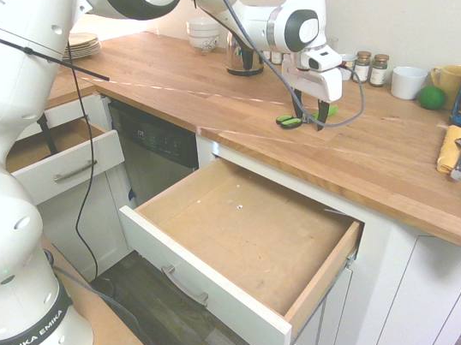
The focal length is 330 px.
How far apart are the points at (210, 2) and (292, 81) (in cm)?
40.7
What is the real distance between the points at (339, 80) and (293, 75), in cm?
14.3
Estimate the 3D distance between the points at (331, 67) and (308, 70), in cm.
6.8
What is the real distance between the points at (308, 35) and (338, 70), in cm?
12.1
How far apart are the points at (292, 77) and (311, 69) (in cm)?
10.2
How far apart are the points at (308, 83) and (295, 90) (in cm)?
7.6
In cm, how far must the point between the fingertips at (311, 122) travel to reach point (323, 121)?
5.6
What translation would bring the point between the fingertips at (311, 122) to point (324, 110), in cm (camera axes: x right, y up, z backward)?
1.6, 2.4, 7.6
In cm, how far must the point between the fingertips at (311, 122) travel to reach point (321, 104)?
9.9
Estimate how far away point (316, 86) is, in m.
0.792
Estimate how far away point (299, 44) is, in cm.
67.8
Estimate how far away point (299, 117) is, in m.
0.928
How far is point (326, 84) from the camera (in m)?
0.748
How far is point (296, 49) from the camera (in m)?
0.686
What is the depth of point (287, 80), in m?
0.893
